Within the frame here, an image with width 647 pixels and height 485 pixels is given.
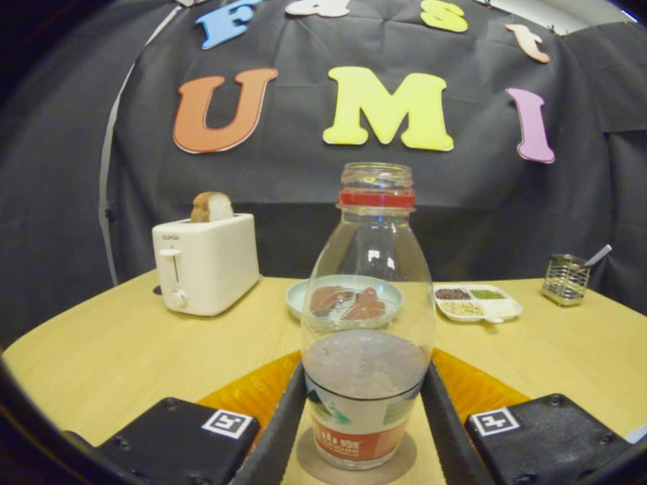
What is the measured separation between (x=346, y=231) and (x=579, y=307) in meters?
0.587

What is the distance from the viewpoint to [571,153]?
21.47 inches

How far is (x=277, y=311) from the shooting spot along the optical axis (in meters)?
0.442

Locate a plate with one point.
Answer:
[300,295]

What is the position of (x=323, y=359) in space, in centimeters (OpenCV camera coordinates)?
(-0.2, 5.6, 10.1)

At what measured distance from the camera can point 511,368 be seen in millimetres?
224

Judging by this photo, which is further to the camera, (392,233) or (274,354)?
(274,354)

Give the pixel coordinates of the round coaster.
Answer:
(357, 477)

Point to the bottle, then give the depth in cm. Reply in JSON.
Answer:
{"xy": [366, 331], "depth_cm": 9.4}

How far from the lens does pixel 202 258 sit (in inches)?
15.66

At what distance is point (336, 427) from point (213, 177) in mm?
719

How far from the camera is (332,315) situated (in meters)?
0.100

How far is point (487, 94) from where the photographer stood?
1.885 feet

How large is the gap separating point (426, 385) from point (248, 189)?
0.665 metres

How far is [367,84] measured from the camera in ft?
2.016

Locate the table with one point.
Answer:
[116,355]

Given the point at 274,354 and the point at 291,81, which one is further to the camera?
the point at 291,81

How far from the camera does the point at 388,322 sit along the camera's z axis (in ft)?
0.308

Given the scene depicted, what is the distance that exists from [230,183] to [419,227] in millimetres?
523

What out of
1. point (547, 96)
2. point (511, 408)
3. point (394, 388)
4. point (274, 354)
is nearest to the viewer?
point (511, 408)

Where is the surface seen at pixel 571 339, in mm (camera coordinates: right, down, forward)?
(374, 177, 239)
